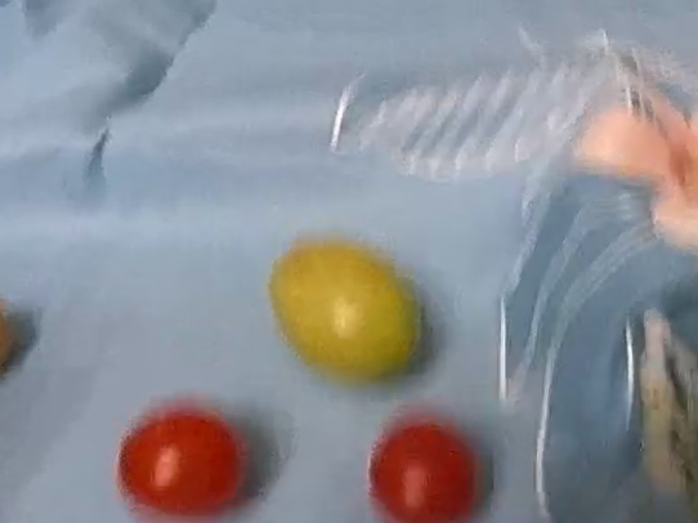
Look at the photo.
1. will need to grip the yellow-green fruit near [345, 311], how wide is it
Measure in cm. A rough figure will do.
About 4 centimetres.
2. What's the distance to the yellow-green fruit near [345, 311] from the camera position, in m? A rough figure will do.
0.20 metres or so.
